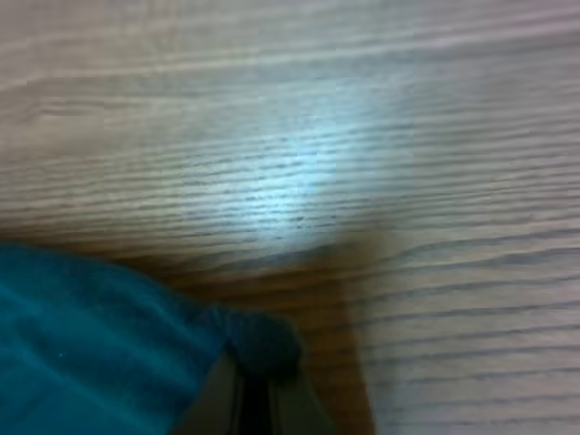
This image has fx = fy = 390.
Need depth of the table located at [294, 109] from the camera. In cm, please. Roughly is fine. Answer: 19 cm.
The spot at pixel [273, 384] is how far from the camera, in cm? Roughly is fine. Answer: 7 cm.
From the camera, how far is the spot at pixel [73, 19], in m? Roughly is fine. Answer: 0.20 m.
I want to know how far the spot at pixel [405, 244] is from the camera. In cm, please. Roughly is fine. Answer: 19 cm.
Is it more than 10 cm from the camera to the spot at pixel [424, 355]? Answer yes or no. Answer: Yes.
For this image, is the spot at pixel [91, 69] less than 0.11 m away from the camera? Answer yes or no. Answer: No.
